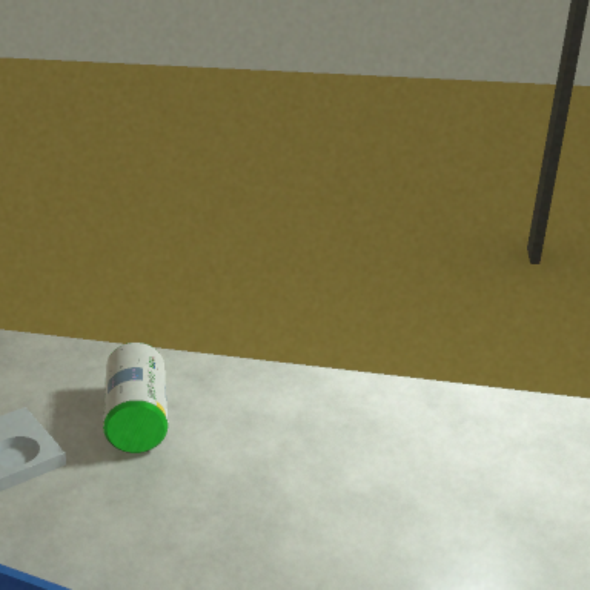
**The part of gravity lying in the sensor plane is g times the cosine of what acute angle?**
28°

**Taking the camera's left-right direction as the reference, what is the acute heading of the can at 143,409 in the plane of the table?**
81°

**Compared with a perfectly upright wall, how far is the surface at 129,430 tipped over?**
0°

